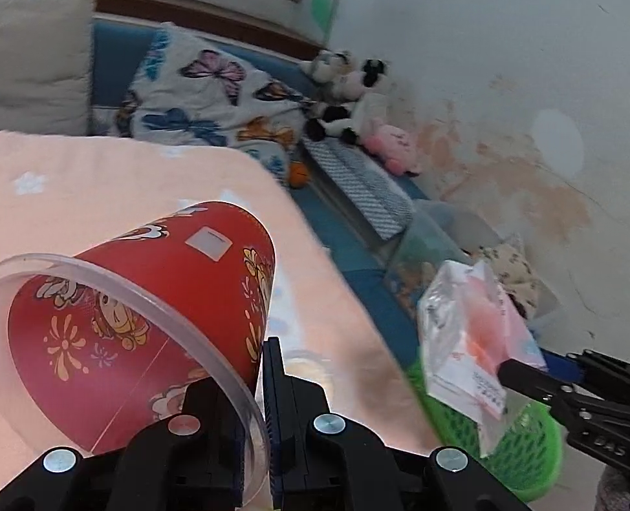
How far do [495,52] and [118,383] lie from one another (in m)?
1.32

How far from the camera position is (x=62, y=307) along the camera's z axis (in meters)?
0.11

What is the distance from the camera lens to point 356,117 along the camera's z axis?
130.6 cm

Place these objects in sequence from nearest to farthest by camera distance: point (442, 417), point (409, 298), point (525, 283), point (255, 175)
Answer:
point (442, 417)
point (255, 175)
point (525, 283)
point (409, 298)

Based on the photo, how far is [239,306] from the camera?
106 millimetres

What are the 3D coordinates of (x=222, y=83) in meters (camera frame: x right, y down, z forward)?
(-0.267, -0.524, 1.103)

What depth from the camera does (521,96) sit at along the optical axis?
3.301 feet

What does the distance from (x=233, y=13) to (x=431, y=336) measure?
5.866 ft

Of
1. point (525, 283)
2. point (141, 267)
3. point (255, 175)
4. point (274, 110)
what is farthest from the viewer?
point (274, 110)

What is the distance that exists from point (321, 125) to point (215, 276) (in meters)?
1.32

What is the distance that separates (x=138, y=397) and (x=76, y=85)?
1.08 meters

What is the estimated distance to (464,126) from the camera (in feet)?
3.86

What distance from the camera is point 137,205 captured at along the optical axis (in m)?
0.41

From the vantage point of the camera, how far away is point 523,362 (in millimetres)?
234

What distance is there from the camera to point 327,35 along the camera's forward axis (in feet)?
5.29

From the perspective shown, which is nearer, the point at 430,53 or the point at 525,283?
the point at 525,283

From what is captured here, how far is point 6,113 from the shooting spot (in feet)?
2.48

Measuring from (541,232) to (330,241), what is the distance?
620mm

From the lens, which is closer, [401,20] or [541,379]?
[541,379]

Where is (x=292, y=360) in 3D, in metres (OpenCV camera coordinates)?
(-0.019, 0.093, 0.344)

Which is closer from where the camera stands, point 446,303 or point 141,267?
point 141,267

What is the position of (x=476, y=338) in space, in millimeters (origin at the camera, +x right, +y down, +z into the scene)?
(103, 51, 233)

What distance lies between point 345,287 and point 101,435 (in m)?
0.36
